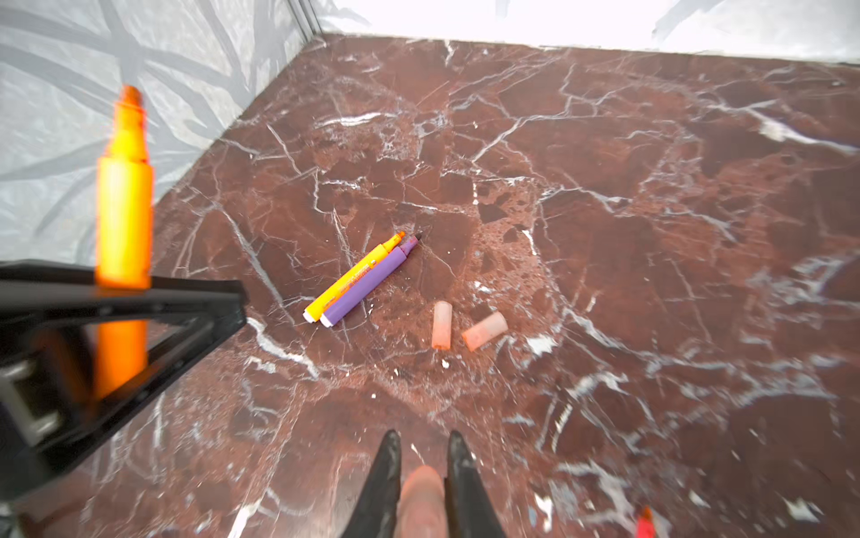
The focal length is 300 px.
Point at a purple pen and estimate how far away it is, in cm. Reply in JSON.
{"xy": [395, 258], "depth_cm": 29.7}
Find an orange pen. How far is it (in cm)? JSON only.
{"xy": [123, 251], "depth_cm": 11.7}
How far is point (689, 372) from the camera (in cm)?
21.3
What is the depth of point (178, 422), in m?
0.282
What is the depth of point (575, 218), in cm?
28.5
